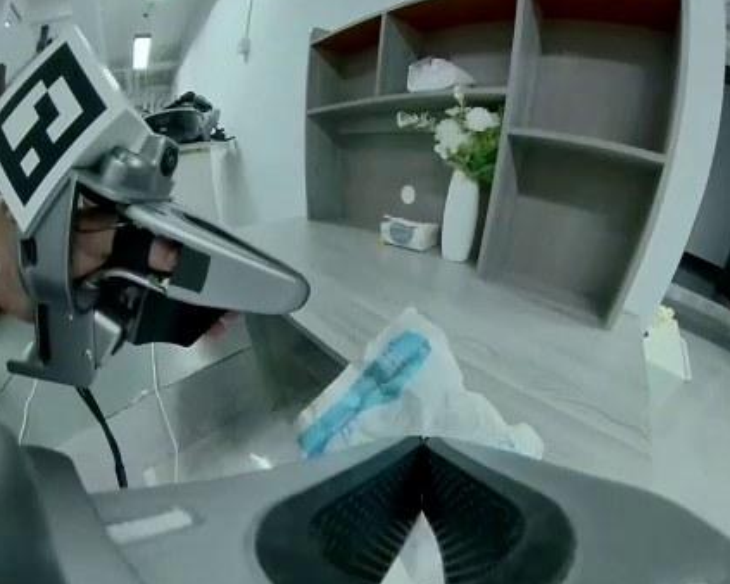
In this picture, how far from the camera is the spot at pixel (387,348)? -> 5.3 inches.
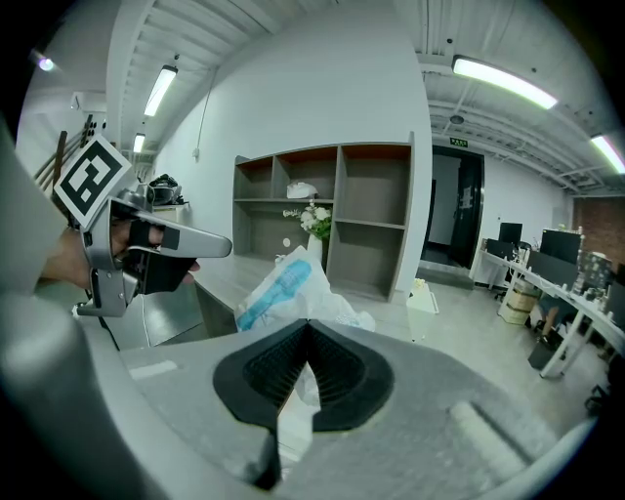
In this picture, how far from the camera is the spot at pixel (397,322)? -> 14.8 inches.
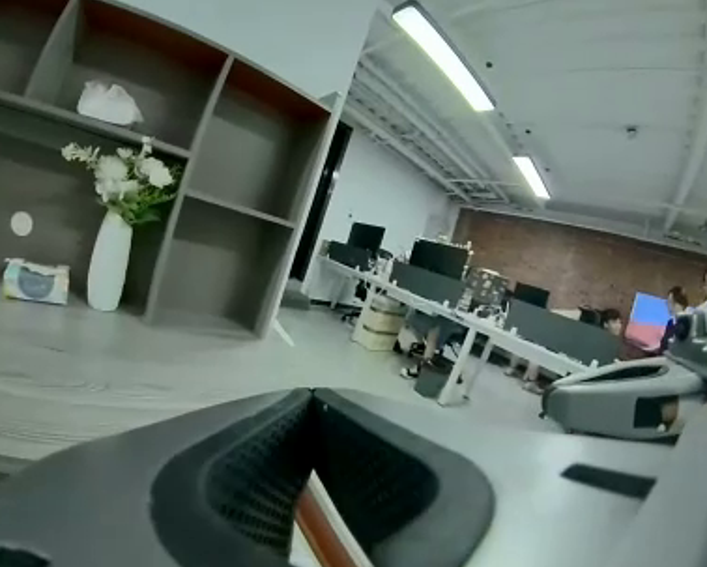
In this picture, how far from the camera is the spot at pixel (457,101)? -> 104.2 inches.
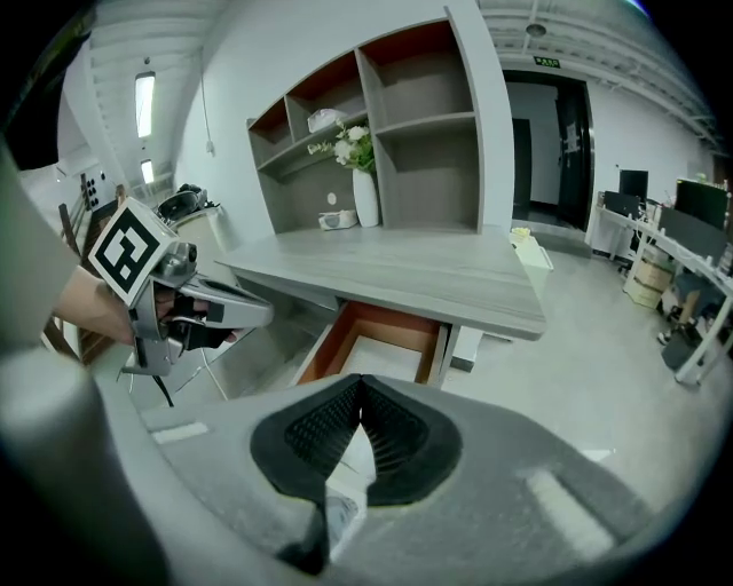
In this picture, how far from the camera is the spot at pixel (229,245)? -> 63.8 inches.
